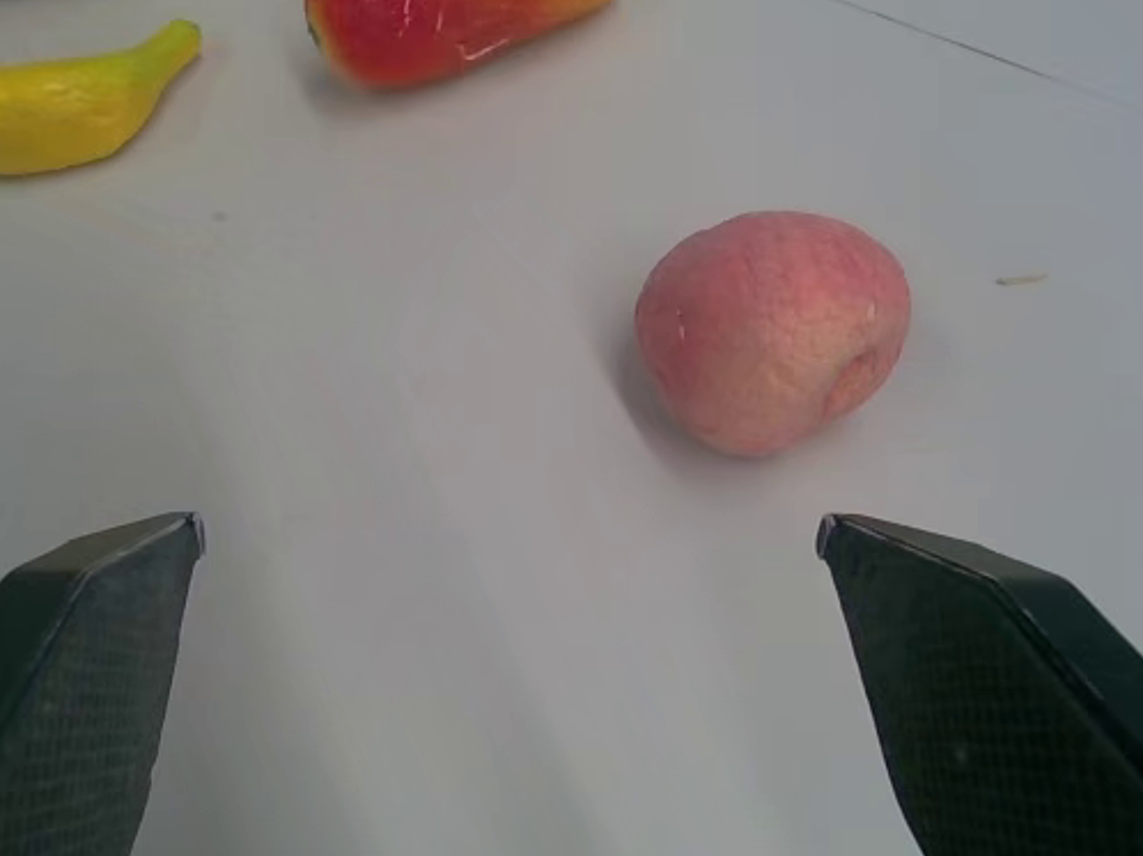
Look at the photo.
### Would you mind estimating how wide the peach at <776, 327> is (centimetres)?
5.8 cm.

### Give the depth of the peach at <776, 327> relative to the camera. Answer in centimetres.
19.8 cm.

